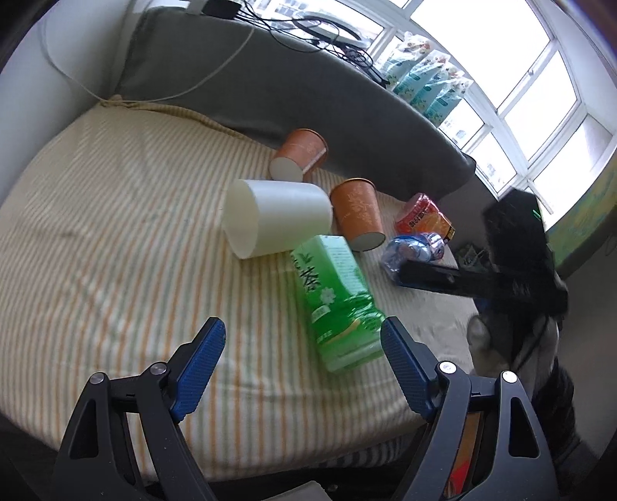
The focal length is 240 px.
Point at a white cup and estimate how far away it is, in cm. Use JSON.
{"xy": [266, 216], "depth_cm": 18.9}
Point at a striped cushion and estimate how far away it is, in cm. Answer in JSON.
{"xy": [116, 261], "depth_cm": 15.9}
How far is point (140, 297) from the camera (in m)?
0.16
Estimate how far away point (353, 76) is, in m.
0.33
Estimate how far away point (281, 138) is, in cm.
41.7
